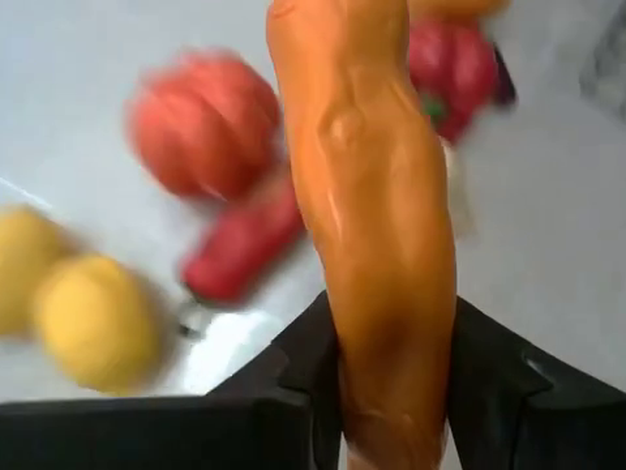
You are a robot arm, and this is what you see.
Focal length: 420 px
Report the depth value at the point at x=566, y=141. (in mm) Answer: 280 millimetres
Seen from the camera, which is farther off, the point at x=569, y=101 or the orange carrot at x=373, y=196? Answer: The point at x=569, y=101
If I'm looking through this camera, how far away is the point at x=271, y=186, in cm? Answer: 22.8 centimetres
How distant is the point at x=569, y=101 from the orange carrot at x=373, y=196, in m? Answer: 0.289 metres
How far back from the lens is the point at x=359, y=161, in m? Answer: 0.077 metres
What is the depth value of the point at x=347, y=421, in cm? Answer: 8.6 centimetres
